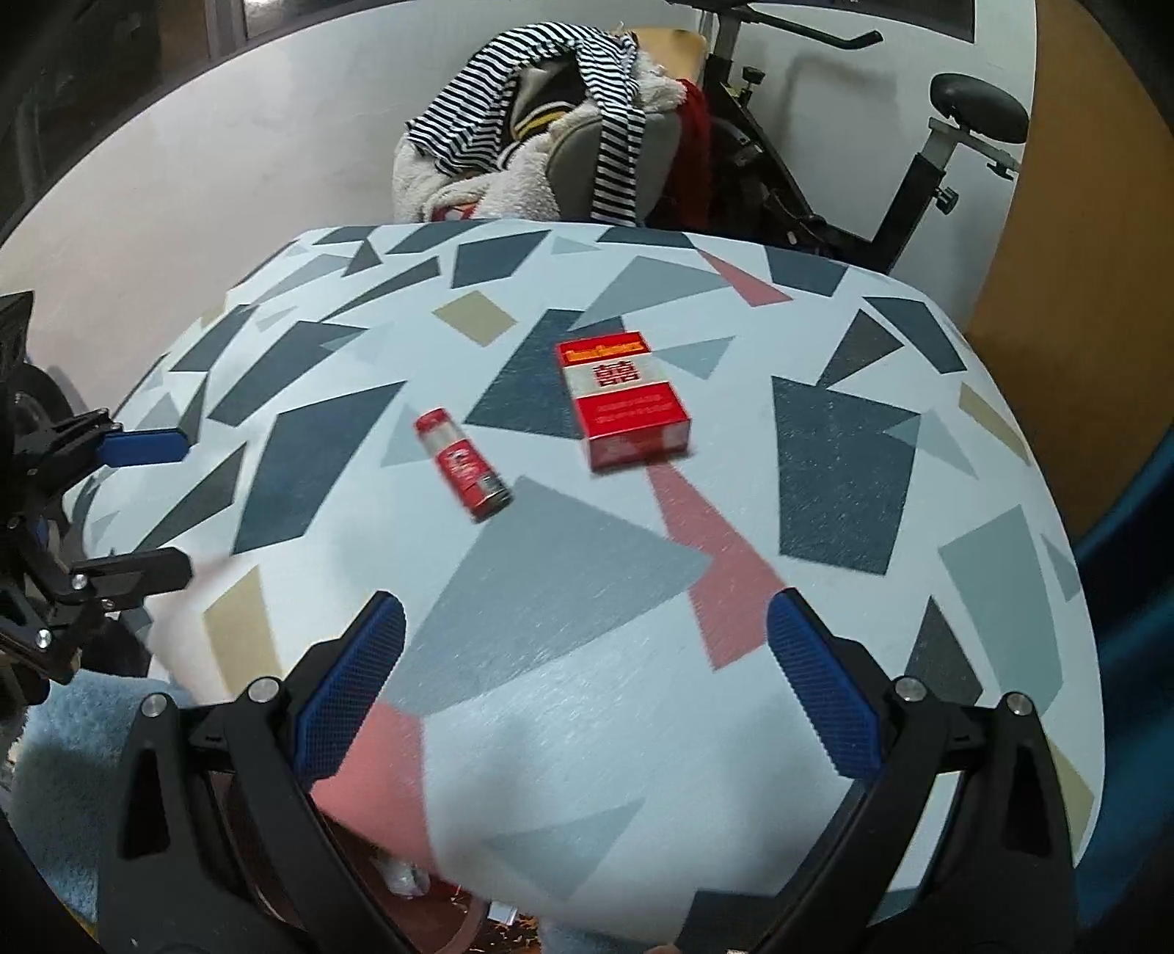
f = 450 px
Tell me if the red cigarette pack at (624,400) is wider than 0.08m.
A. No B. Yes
A
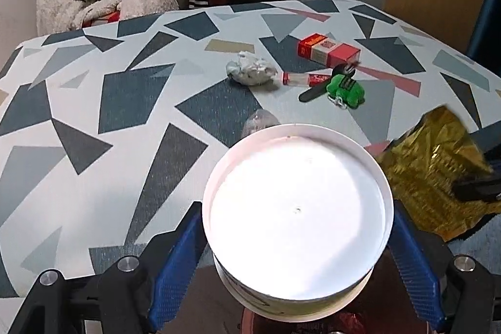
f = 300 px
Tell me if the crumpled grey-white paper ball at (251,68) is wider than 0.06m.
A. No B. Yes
A
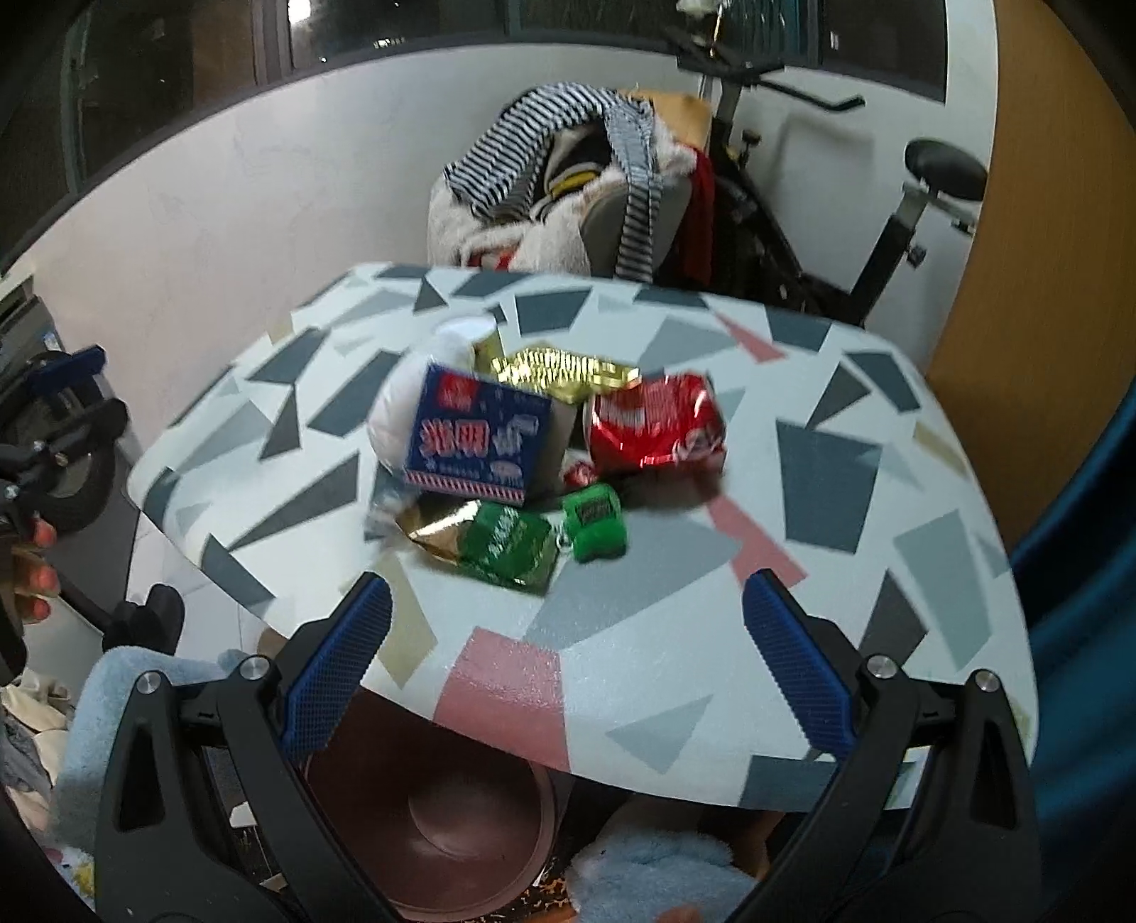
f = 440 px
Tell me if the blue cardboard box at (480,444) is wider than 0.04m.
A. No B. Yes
B
